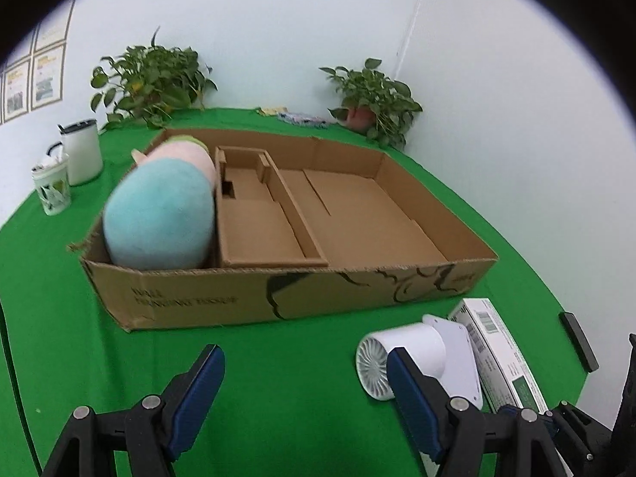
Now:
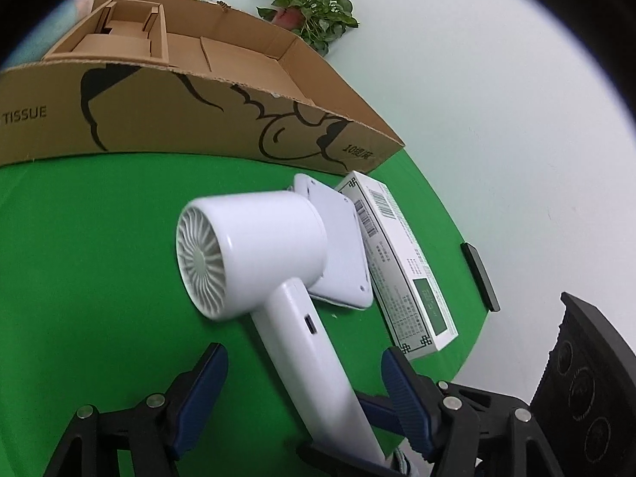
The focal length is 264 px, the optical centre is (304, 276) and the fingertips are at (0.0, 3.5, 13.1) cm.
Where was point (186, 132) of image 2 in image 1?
[343, 301]
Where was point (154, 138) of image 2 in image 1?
[320, 308]
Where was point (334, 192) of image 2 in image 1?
[452, 323]
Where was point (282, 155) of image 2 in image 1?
[409, 298]
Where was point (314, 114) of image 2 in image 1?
[430, 268]
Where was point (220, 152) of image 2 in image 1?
[366, 307]
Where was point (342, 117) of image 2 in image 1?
[450, 264]
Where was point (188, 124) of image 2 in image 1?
[345, 297]
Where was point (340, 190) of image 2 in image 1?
[455, 317]
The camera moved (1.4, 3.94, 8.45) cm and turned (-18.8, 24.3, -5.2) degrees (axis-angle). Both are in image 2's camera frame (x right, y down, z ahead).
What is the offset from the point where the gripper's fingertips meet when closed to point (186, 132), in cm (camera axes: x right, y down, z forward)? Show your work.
Same point in image 1: (343, 301)
Lens distortion: too large to triangulate
Depth by eye ≈ 14.4 cm
Right of the camera ≈ -7.9 cm
Down from the camera ≈ -9.6 cm
Offset = (right, down, depth) − fingertips = (-7.9, -9.6, 14.4) − (0.0, 3.5, 13.1) = (-7.9, -13.1, 1.3) cm
Would closing now pinch that exact spot? no
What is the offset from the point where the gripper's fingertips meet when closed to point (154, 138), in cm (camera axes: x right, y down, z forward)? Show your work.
Same point in image 1: (320, 308)
Lens distortion: too large to triangulate
Depth by eye ≈ 13.5 cm
Right of the camera ≈ -9.8 cm
Down from the camera ≈ -9.1 cm
Offset = (right, down, depth) − fingertips = (-9.8, -9.1, 13.5) − (0.0, 3.5, 13.1) = (-9.8, -12.6, 0.4) cm
Would closing now pinch that exact spot? no
